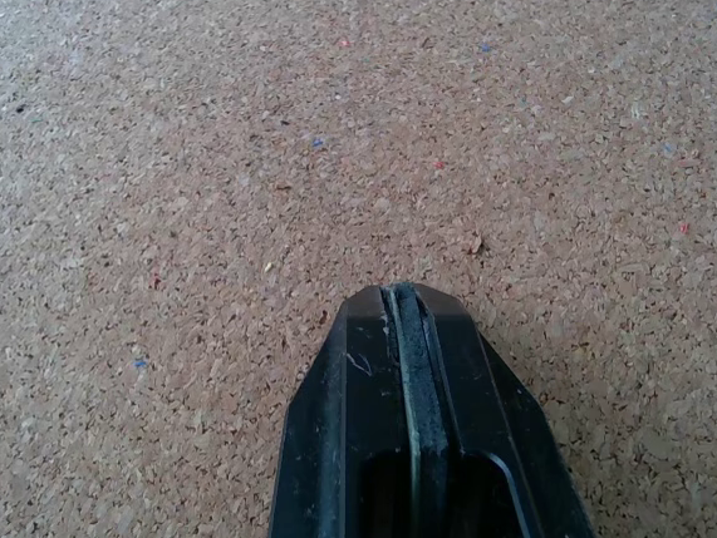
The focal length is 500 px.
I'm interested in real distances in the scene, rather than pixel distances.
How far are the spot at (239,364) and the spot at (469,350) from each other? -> 0.052 m.
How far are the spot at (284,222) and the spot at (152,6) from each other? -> 0.093 m.
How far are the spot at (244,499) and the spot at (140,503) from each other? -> 0.021 m.
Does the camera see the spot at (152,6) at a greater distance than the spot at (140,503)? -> Yes.
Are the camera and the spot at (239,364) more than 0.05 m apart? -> Yes.
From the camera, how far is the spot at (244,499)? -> 0.093 m.
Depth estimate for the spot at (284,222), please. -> 0.118 m.
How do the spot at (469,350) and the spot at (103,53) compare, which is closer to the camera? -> The spot at (469,350).
